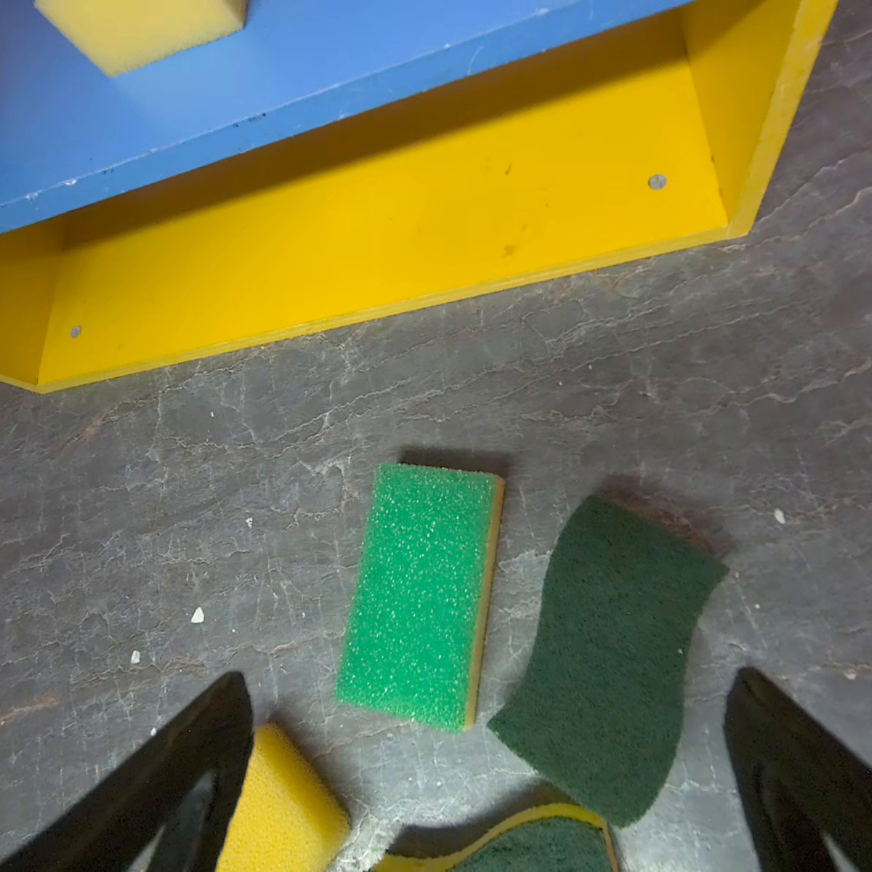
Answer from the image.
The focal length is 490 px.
Sliding the green-topped sponge at (414,640) toward the yellow sponge at (123,34)? Push it right or left, as the camera sees it?
left
A mislabeled point sits on the green-topped sponge at (414,640) although it was supposed to mark the yellow sponge at (123,34). Is the mistake an offset to the left or right?
right
